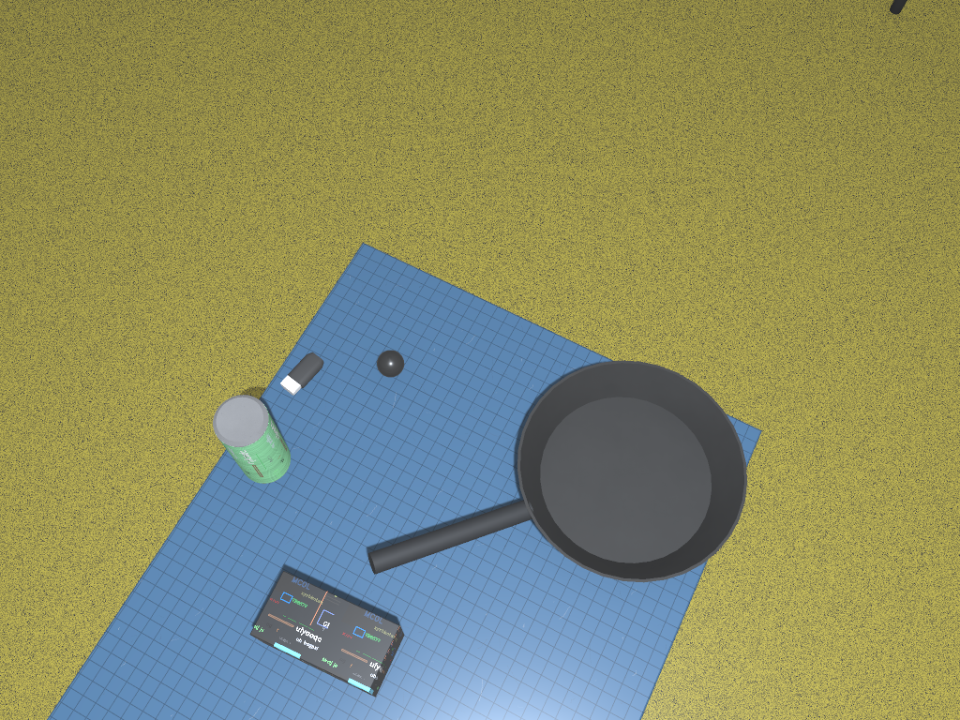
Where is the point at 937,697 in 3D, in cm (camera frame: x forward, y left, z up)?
(167.3, -82.7, -60.9)

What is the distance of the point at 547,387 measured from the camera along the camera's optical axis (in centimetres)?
104.7

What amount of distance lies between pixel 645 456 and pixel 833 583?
3.083 feet

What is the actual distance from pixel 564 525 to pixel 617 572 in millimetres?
78

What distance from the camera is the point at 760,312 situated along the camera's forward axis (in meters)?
1.977

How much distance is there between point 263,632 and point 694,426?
499 mm

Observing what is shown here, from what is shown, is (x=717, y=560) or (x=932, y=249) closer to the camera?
(x=717, y=560)

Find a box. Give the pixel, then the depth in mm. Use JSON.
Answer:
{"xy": [328, 633], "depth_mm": 866}

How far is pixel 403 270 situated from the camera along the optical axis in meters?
1.104

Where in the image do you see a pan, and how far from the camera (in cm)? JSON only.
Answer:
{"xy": [617, 476], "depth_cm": 100.3}

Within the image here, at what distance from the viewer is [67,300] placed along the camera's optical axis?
1.958 metres

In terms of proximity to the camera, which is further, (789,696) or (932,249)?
(932,249)

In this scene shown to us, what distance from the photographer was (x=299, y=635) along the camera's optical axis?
0.865 metres

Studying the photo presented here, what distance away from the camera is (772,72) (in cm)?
223.6

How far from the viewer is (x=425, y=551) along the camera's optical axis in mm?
908

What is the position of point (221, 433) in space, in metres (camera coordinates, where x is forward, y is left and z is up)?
(0.878, 0.245, -0.070)

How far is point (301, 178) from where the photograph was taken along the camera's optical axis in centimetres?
209.1

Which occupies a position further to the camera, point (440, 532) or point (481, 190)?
point (481, 190)

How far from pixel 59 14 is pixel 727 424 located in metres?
2.037
